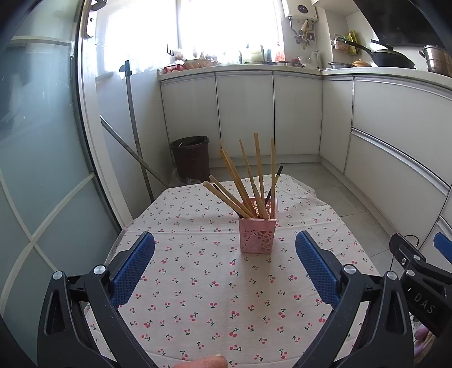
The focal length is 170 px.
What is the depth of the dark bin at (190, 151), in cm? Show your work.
Real span ≈ 21.4 cm
Opposite edges: (175, 159), (208, 158)
Span in the image = √((208 - 175)² + (159 - 158)²) = 33 px
Depth = focal length · real span / span in the image = 170 · 21.4 / 33 = 110.2 cm
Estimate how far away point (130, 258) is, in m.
0.076
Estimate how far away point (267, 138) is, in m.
1.258
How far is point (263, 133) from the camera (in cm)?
123.8
